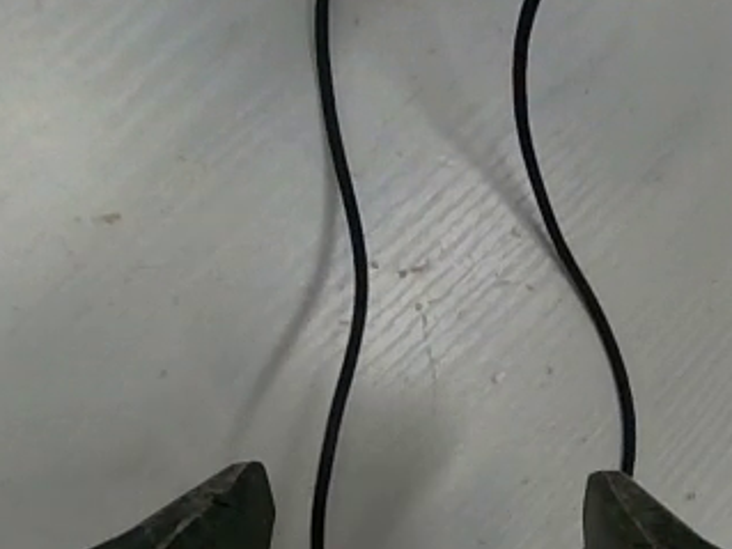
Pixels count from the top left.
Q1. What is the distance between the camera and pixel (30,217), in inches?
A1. Roughly 6.3 in from the viewpoint.

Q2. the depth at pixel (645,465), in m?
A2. Roughly 0.197 m.

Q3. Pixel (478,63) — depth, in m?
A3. The camera is 0.183 m from pixel (478,63).

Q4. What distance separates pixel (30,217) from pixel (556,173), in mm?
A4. About 101 mm apart.

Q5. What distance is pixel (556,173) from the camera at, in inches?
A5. Depth: 7.4 in.

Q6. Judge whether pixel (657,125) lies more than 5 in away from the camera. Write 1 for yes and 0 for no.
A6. 1

